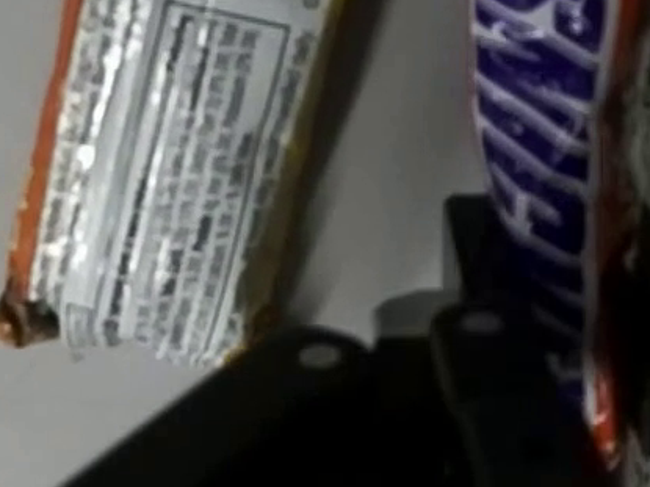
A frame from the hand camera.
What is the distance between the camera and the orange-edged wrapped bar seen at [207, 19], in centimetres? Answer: about 15.7 cm
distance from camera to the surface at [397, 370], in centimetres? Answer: about 12.6 cm
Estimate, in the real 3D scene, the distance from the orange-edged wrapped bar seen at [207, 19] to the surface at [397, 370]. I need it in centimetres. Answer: about 5.9 cm
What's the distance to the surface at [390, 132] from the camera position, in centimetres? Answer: about 19.2 cm
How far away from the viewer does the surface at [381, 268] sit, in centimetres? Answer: about 20.2 cm
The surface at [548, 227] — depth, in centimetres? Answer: about 14.0 cm
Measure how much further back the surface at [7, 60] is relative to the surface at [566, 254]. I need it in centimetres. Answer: about 4.4 cm
